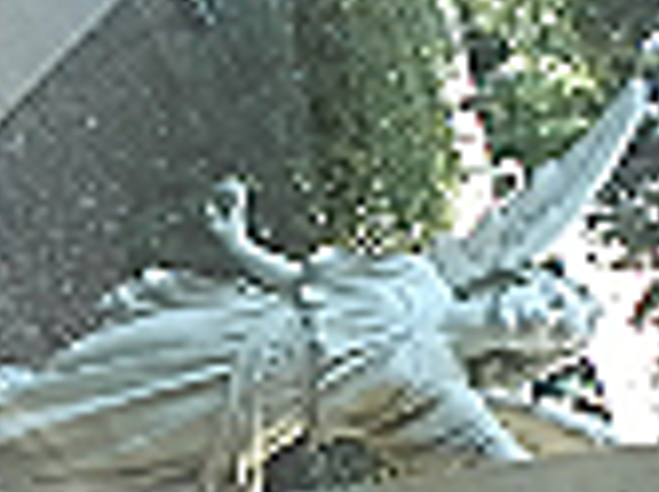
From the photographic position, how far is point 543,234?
1053 millimetres

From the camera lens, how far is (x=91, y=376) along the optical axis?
3.377 ft

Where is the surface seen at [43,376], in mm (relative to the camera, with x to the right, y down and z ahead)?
(-426, 196, 1066)

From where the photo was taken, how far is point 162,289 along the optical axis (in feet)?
3.630

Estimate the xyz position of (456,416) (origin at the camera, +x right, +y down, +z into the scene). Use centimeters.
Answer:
(17.0, 22.9, 95.4)

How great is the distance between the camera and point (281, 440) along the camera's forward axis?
0.980 m

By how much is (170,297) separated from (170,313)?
0.152 feet

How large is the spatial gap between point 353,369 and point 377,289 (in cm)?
12.0

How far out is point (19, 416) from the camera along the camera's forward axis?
1.068m

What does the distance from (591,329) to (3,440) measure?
0.880m

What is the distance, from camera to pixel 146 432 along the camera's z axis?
0.998m

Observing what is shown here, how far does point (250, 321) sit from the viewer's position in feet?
3.331

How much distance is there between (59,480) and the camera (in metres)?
1.074

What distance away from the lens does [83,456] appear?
103.9cm

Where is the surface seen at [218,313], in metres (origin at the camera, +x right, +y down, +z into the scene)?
(-0.160, 0.098, 1.030)

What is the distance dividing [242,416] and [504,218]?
1.601ft

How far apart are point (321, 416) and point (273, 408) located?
6.7 cm

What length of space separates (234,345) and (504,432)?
389mm
